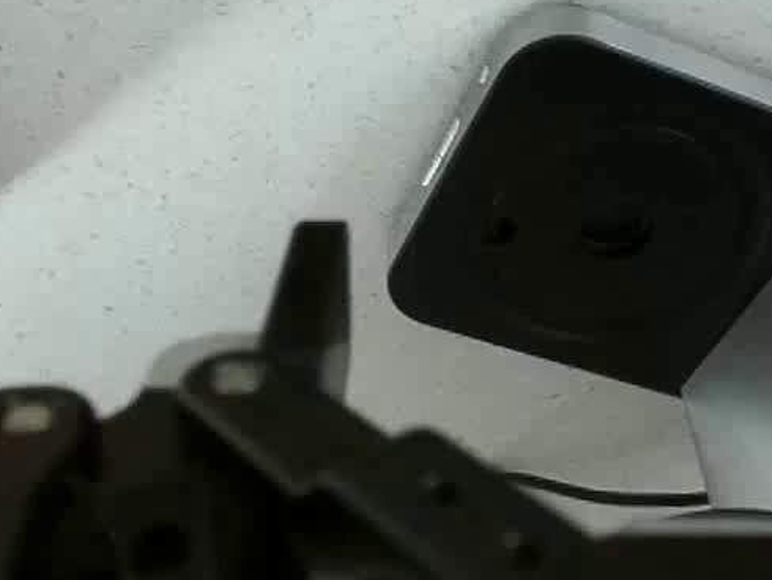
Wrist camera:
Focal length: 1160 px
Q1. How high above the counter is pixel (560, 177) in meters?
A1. It's 0.032 m up.

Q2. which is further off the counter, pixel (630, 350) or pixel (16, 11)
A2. It's pixel (630, 350).

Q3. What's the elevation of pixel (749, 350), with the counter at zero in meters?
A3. It's 0.048 m up.

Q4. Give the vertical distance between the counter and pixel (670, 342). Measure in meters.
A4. It's 0.032 m up.

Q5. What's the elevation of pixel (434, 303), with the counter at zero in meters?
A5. It's 0.035 m up.

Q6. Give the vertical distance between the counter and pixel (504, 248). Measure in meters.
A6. It's 0.032 m up.

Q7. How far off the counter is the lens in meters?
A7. It's 0.433 m up.

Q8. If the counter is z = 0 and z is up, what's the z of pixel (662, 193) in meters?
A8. Its height is 0.032 m.

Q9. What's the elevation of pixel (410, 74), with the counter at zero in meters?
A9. It's 0.000 m up.

